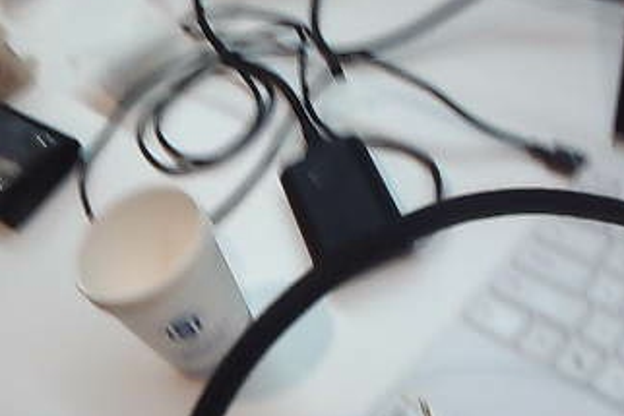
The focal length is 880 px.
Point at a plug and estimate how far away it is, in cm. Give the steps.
Position in the image: (338, 194)
Edge pixels: (295, 214), (377, 170)
Apparent size = √((377 − 295)² + (214 − 170)²) = 93 px
Actual size ≈ 5.3 cm
Distance = focal length × actual size ÷ apparent size = 880 × 5.3 ÷ 93 = 50.2 cm
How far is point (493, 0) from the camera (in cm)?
57.0
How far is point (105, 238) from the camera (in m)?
0.457
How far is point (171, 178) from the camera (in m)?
0.605
